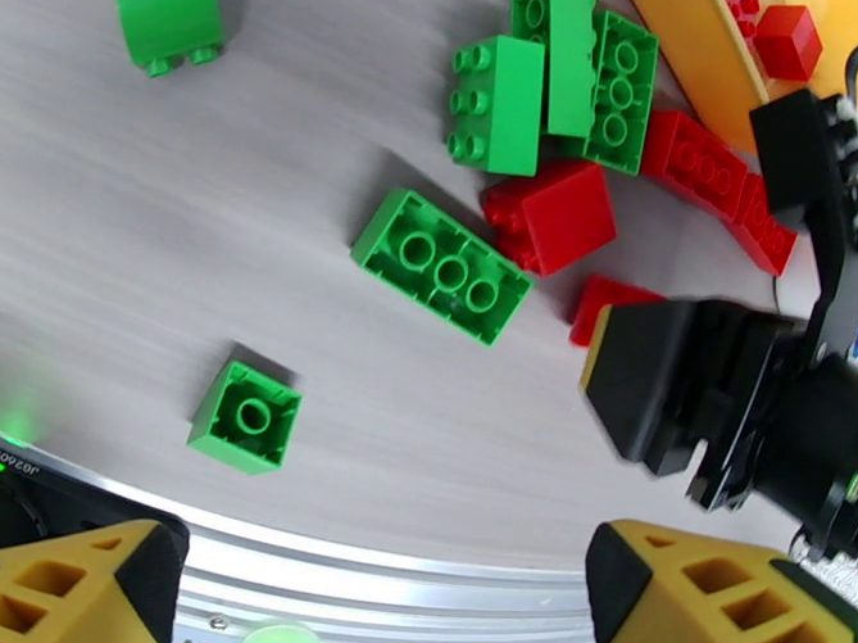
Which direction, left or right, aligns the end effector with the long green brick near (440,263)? Easy: right.
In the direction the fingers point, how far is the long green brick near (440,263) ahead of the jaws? The long green brick near (440,263) is 12.0 cm ahead.
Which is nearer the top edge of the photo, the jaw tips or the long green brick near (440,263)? The long green brick near (440,263) is nearer the top of the photo than the jaw tips.
